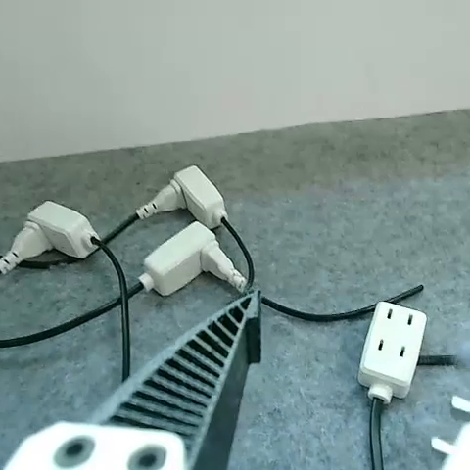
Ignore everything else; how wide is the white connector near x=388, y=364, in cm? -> About 2.4 centimetres.
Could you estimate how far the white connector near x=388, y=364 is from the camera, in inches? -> Roughly 8.0 inches from the viewpoint.
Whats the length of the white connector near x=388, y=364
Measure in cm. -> 4.5 centimetres end to end.
